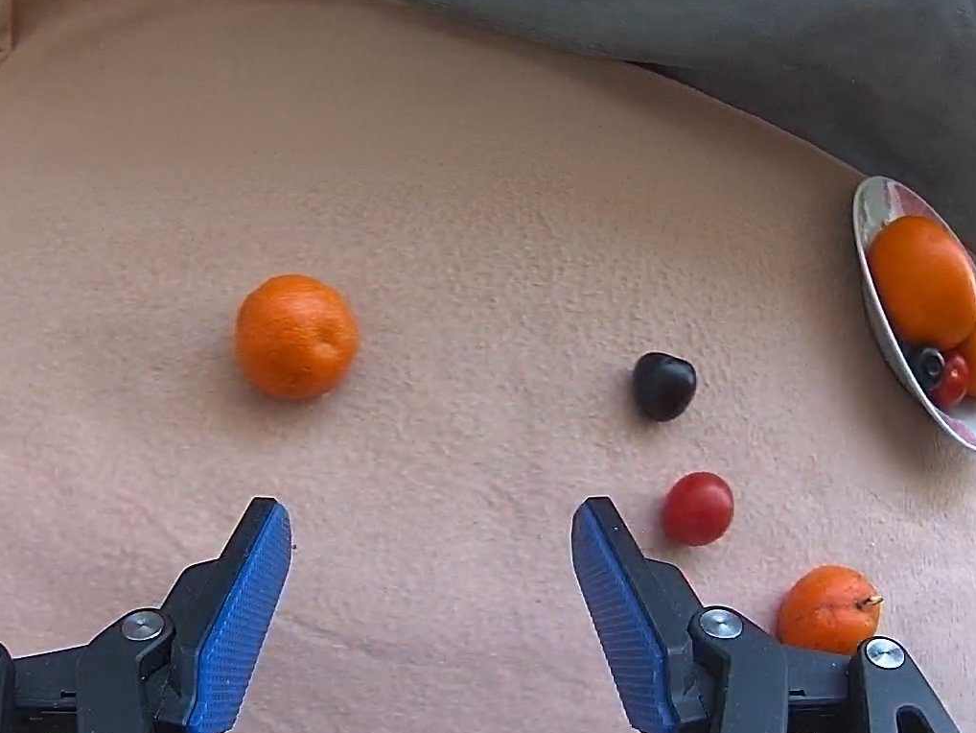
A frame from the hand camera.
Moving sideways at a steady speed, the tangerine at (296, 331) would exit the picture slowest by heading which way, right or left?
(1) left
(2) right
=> 2
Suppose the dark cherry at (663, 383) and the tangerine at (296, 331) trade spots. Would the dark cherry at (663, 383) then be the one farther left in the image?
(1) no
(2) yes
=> 2
